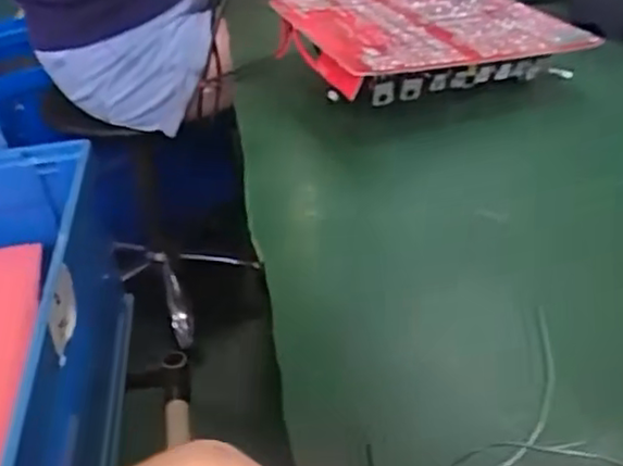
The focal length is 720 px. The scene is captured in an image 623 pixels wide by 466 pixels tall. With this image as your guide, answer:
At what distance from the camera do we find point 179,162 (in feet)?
4.769

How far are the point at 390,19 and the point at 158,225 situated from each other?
1109 mm

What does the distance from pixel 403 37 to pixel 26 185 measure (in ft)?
1.610

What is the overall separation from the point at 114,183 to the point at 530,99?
3.727ft

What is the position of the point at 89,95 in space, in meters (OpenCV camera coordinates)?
(-0.352, -0.219, 1.146)

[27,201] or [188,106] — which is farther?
[188,106]

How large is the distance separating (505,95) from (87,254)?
29.22 inches

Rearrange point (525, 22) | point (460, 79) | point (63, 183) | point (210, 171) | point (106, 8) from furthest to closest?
point (210, 171), point (106, 8), point (63, 183), point (525, 22), point (460, 79)

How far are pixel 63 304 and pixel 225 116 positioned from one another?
0.743 m

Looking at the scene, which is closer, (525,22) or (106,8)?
(525,22)

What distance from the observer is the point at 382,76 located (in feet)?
1.563

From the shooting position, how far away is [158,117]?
45.78 inches

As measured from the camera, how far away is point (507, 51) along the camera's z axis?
19.80 inches

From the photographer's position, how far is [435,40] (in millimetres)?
517

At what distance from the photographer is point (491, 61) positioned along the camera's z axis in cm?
49.7

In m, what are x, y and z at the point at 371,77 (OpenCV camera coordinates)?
(0.040, -0.103, 0.479)

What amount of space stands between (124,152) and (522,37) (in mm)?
1104

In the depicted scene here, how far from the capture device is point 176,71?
112.1 centimetres

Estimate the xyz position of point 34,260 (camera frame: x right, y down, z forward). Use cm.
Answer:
(-31.9, 3.1, 82.4)

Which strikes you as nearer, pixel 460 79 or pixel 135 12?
pixel 460 79

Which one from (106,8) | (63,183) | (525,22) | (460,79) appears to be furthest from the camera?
(106,8)

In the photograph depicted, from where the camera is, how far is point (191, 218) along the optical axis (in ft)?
5.196

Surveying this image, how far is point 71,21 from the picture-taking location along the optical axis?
108.0 cm
